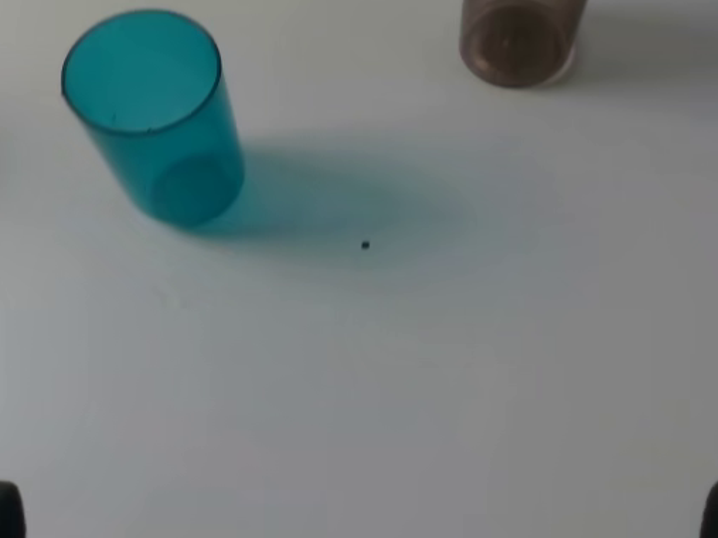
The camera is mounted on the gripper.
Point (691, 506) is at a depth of 40 centimeters.
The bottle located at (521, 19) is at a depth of 45 centimeters.
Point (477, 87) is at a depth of 50 centimeters.
